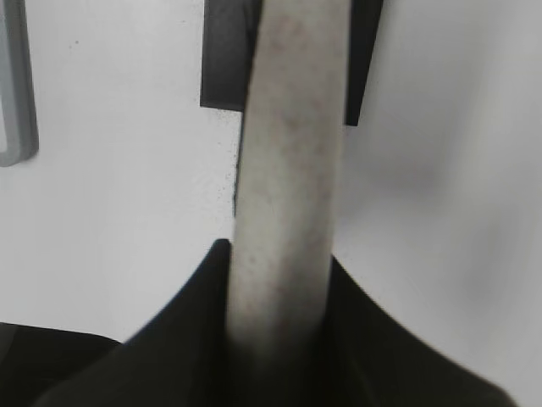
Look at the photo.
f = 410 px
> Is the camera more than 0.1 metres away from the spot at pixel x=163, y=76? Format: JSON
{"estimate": true}
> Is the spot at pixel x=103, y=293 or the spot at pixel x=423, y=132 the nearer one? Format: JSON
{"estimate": "spot at pixel x=423, y=132"}
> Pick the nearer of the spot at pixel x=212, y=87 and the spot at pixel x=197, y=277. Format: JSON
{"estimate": "spot at pixel x=197, y=277"}
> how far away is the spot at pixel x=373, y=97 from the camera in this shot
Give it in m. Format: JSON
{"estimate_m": 0.199}
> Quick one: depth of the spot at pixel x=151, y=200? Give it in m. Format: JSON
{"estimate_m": 0.226}
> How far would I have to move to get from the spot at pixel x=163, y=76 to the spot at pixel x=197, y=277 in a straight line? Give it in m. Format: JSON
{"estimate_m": 0.128}
